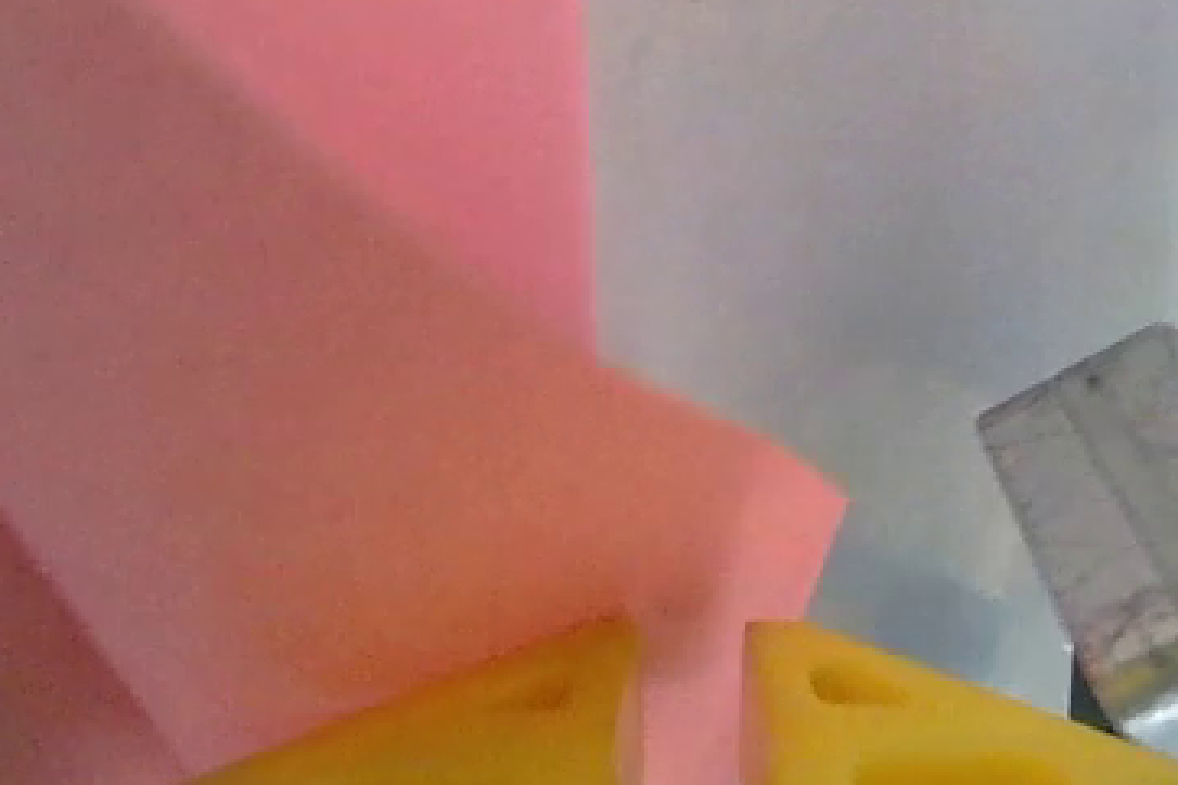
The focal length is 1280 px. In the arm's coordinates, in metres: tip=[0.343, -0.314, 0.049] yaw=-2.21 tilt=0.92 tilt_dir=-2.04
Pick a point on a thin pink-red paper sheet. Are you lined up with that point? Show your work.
Thin pink-red paper sheet: at (21, 236)
Going straight down, the gripper lands at: (588, 636)
Offset right in the image ≈ -0.029 m
Offset up in the image ≈ 0.038 m
Image right, in the arm's axes = (cos(yaw), sin(yaw)) = (cos(-2.21), sin(-2.21)) = (-0.597, -0.803)
Image up, in the arm's axes = (-sin(yaw), cos(yaw)) = (0.803, -0.597)
Move = offset right · image right + offset up · image up = -0.029 · (-0.597, -0.803) + 0.038 · (0.803, -0.597) = (0.048, 0.001) m
Target = tip + move = (0.343, -0.314) + (0.048, 0.001) = (0.391, -0.313) m
Length of the move = √(0.048² + 0.001²) = 0.048 m
Lined up (within 0.02 m)? 0.048 ≥ 0.02, so no
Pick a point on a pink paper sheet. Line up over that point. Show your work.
Pink paper sheet: at (301, 473)
Going straight down, the gripper lands at: (588, 636)
Offset right in the image ≈ -0.015 m
Offset up in the image ≈ 0.016 m
Image right, in the arm's axes = (cos(yaw), sin(yaw)) = (cos(-2.21), sin(-2.21)) = (-0.597, -0.803)
Image up, in the arm's axes = (-sin(yaw), cos(yaw)) = (0.803, -0.597)
Move = offset right · image right + offset up · image up = -0.015 · (-0.597, -0.803) + 0.016 · (0.803, -0.597) = (0.022, 0.002) m
Target = tip + move = (0.343, -0.314) + (0.022, 0.002) = (0.365, -0.312) m
Length of the move = √(0.022² + 0.002²) = 0.022 m
Lined up to begin with (within 0.02 m)? 0.022 ≥ 0.02, so no
